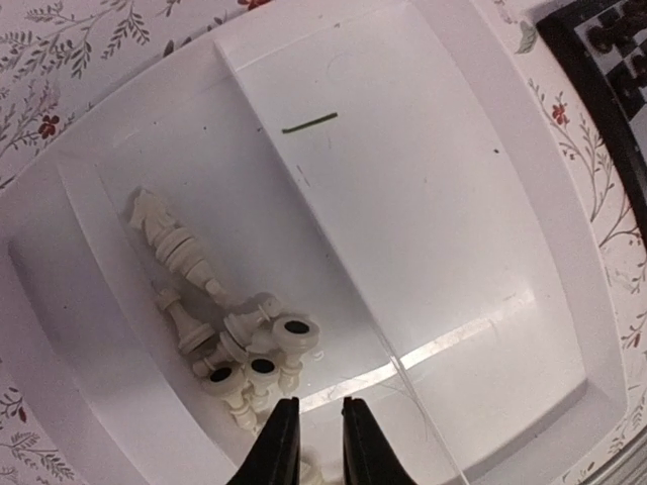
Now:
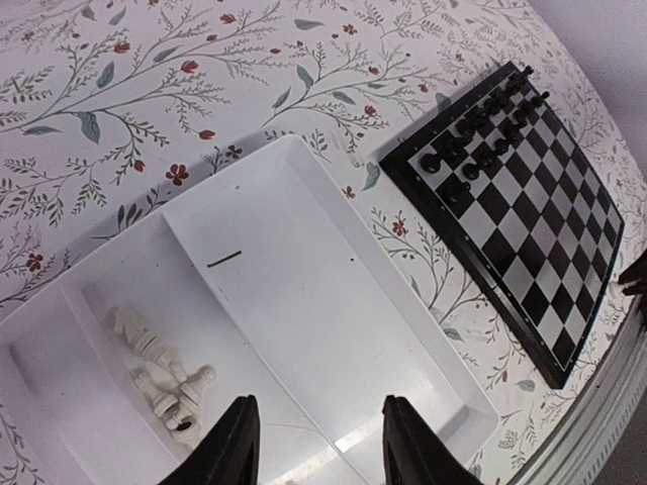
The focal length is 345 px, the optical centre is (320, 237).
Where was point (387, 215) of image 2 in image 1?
[546, 94]
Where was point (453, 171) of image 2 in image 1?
[623, 59]
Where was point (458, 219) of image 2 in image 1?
[629, 121]
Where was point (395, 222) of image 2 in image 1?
[555, 105]
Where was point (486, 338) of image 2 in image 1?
[632, 287]
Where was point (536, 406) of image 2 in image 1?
out of view
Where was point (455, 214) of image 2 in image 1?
[626, 113]
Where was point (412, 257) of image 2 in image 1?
[573, 157]
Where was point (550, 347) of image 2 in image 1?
out of view
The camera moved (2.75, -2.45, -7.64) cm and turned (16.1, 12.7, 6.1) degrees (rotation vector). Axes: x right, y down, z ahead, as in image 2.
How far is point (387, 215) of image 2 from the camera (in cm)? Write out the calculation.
In image 1: (546, 94)
Lens distortion: too large to triangulate
Estimated depth: about 27.0 cm
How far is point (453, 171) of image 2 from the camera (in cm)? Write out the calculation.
In image 1: (623, 59)
Lens distortion: too large to triangulate
Estimated depth: about 28.0 cm
